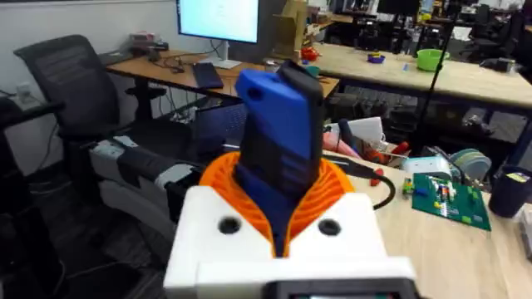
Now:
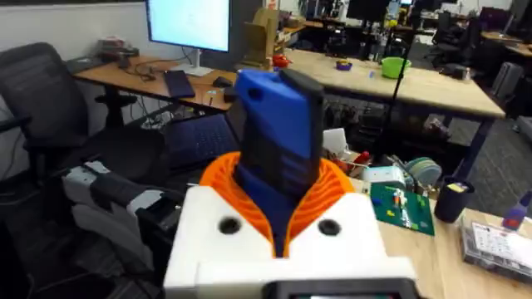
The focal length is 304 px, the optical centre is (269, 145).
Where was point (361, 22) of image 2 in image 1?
[392, 17]
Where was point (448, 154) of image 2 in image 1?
[491, 149]
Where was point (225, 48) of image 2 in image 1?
[254, 40]
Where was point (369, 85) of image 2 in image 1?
[403, 77]
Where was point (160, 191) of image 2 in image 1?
[191, 166]
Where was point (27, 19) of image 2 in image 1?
[64, 14]
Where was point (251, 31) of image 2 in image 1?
[279, 25]
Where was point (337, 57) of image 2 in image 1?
[369, 51]
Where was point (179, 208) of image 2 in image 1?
hidden
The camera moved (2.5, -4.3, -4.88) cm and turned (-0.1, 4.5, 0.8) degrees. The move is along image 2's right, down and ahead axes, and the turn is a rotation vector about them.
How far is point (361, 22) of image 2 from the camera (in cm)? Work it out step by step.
Match in image 1: (392, 17)
Lens distortion: small
Without the rotation = (392, 17) rotated by (0.1, -4.5, -0.8) degrees = (363, 18)
Shift in y = 18 - 22 = -4 px, too small to triangulate
Depth ≈ 483.6 cm
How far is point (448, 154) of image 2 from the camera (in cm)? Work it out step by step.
Match in image 1: (491, 149)
Lens distortion: small
Without the rotation = (491, 149) rotated by (0.1, -4.5, -0.8) degrees = (456, 145)
Shift in y = 145 - 154 = -9 px, too small to triangulate
Depth ≈ 200.8 cm
